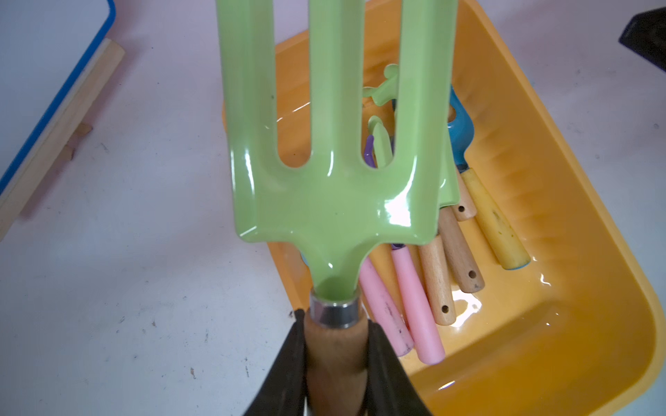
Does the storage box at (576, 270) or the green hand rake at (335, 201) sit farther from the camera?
the storage box
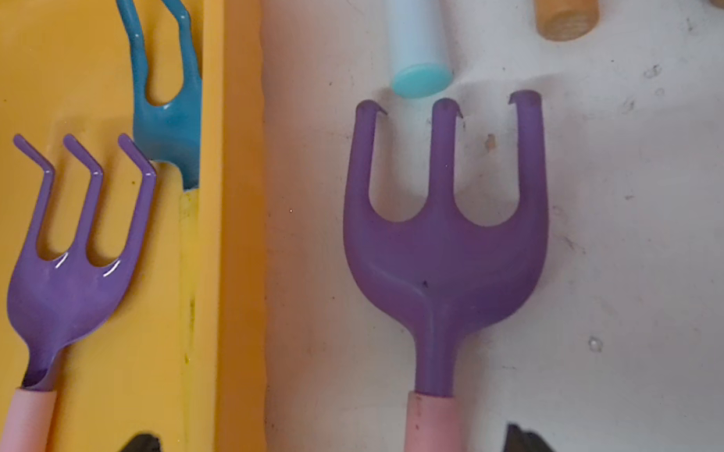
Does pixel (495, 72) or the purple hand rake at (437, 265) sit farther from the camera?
pixel (495, 72)
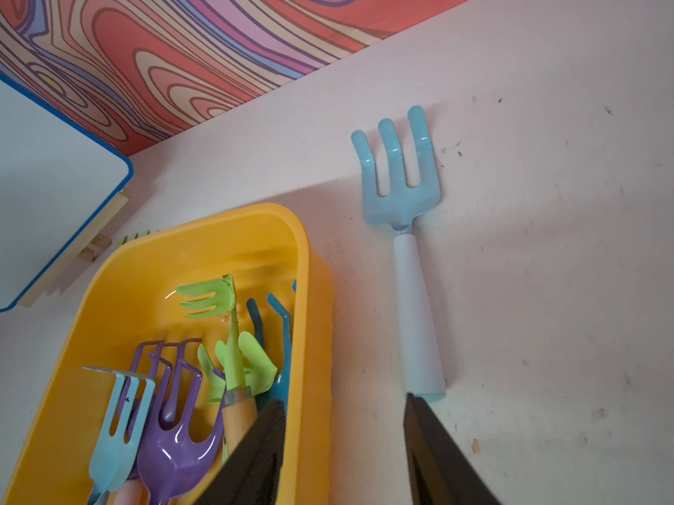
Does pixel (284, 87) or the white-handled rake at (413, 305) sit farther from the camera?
pixel (284, 87)
